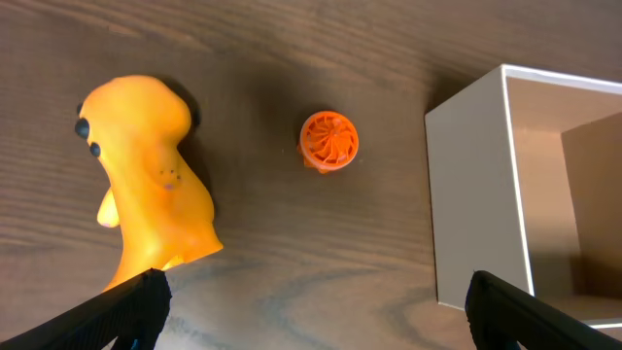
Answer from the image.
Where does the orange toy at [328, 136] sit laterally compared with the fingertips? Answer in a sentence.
The lateral shift required before the jaws line up with the orange toy at [328, 136] is 1.3 centimeters right.
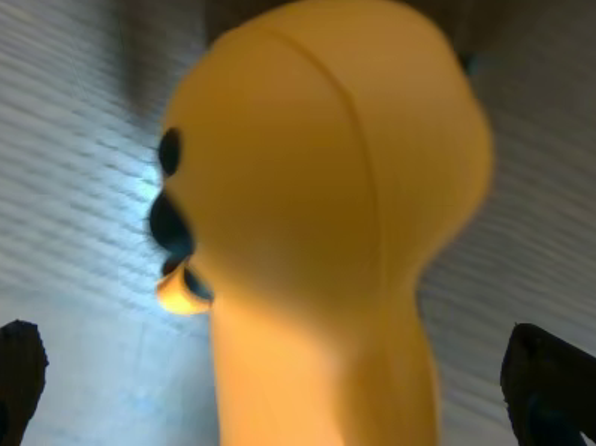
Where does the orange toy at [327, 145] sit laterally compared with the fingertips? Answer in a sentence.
The lateral shift required before the jaws line up with the orange toy at [327, 145] is 1.0 centimeters right.
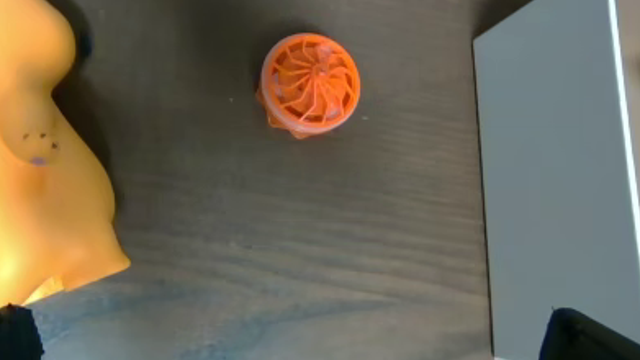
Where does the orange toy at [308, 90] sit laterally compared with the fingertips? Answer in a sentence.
The lateral shift required before the jaws line up with the orange toy at [308, 90] is 1.3 centimeters right.
